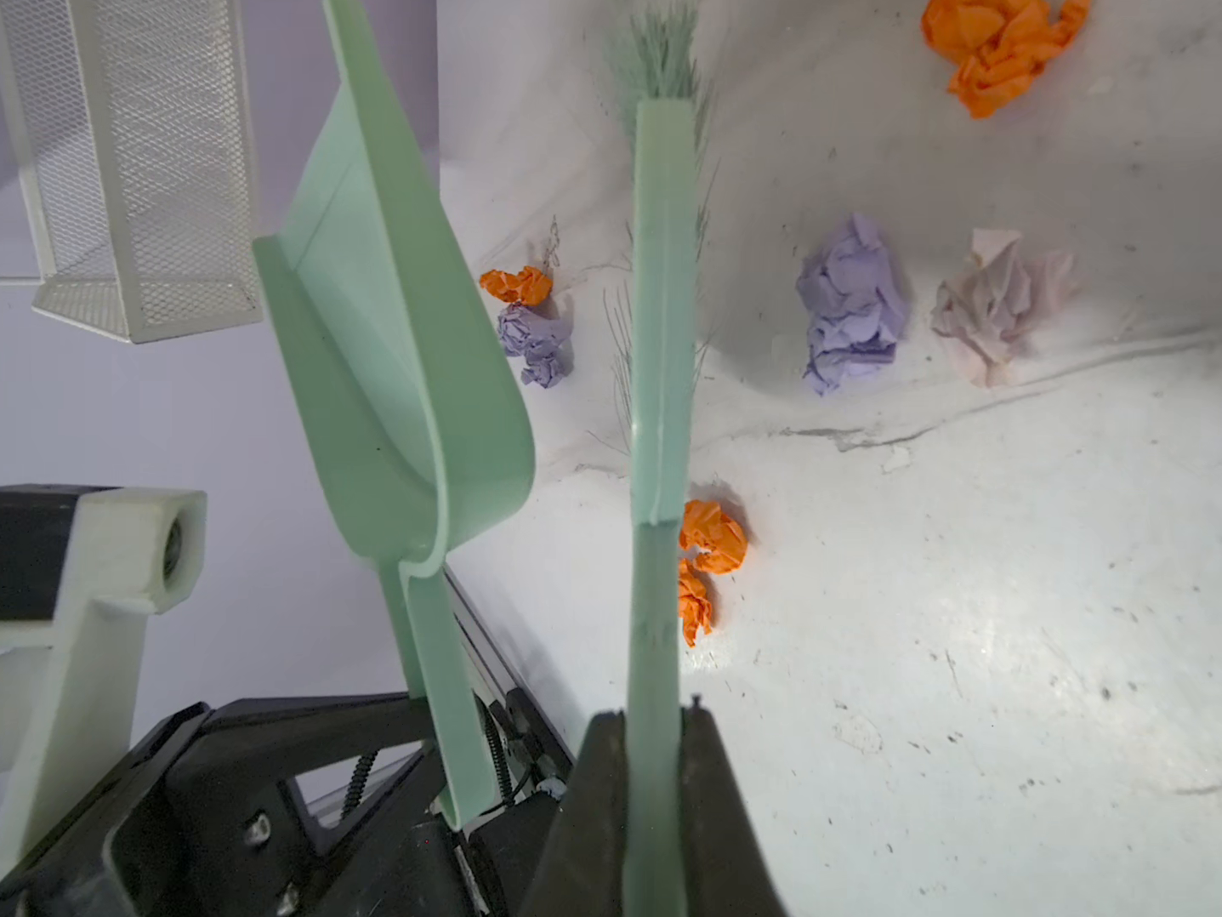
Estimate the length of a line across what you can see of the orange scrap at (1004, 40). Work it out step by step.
Real span ~ 3.1 cm
Endpoints: (927, 7), (1049, 60)
Apparent span = sqrt((1049 - 927)**2 + (60 - 7)**2) = 133 px
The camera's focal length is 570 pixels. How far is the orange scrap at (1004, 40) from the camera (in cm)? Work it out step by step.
Distance = focal length * real span / apparent span = 570 * 3.1 / 133 = 13.3 cm
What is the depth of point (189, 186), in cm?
28.7
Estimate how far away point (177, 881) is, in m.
0.14
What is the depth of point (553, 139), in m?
0.31
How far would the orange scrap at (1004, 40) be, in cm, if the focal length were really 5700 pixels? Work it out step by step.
Distance = focal length * real span / apparent span = 5700 * 3.1 / 133 = 132.9 cm
